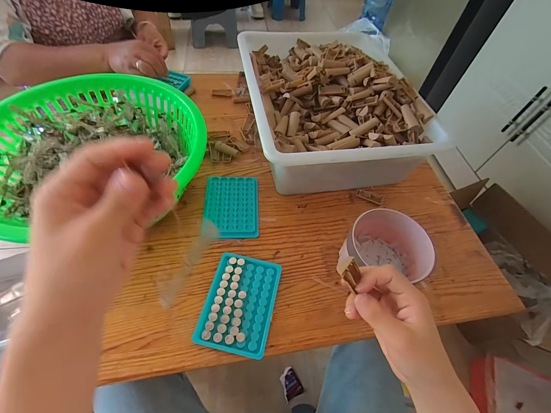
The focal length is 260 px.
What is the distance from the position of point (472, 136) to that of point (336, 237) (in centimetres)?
104.0

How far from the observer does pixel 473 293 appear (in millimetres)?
411

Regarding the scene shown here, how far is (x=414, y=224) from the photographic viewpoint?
0.379 meters

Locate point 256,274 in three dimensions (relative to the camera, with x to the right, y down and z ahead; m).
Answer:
(-0.030, 0.104, 0.402)

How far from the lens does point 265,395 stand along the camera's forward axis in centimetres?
75.2

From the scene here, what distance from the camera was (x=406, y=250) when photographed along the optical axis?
41.0cm

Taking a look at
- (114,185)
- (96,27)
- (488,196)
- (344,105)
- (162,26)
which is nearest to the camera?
(114,185)

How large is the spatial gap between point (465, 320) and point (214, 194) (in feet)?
1.456

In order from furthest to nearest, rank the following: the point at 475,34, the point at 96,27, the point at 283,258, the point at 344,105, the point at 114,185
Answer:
the point at 475,34
the point at 96,27
the point at 344,105
the point at 283,258
the point at 114,185

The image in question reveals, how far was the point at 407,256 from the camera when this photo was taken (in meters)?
0.415

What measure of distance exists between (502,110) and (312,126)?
36.54 inches

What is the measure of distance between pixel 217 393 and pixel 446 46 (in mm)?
1586

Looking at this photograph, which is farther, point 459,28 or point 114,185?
point 459,28

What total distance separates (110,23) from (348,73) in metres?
0.691

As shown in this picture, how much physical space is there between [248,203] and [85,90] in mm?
347

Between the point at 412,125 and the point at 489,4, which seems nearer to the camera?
the point at 412,125

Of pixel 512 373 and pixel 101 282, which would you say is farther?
pixel 512 373

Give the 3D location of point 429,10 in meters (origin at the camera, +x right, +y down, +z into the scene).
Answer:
(0.697, -0.890, 1.190)

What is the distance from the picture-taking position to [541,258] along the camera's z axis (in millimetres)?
810

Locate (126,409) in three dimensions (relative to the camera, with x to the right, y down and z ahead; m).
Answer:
(-0.200, 0.272, 0.352)

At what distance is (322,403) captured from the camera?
19.76 inches

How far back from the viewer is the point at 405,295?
9.22 inches

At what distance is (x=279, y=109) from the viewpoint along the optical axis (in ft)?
1.637
